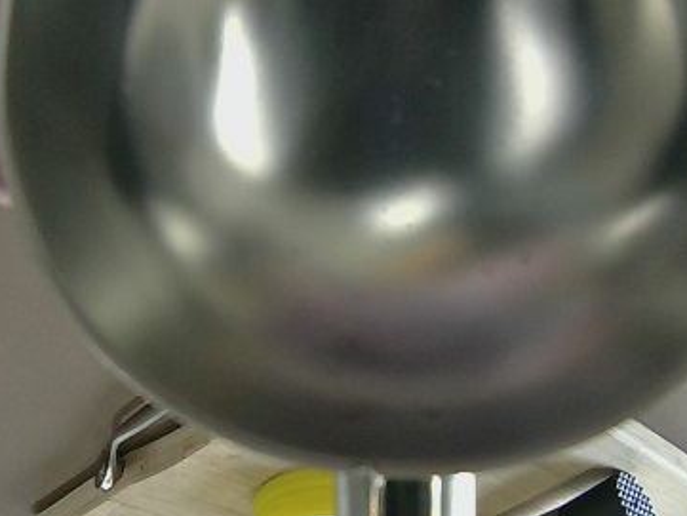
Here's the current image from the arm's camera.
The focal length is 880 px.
**The spot at pixel x=217, y=419 to the spot at pixel x=421, y=292, how far?
A) 3 centimetres B) 2 centimetres**
A

**What's the range from the camera to the spot at pixel x=254, y=465?
A) 82 centimetres B) 37 centimetres C) 25 centimetres D) 55 centimetres**
B

**In this picture, how far from the camera is the spot at pixel x=343, y=391?
A) 3 centimetres B) 6 centimetres C) 11 centimetres**
C

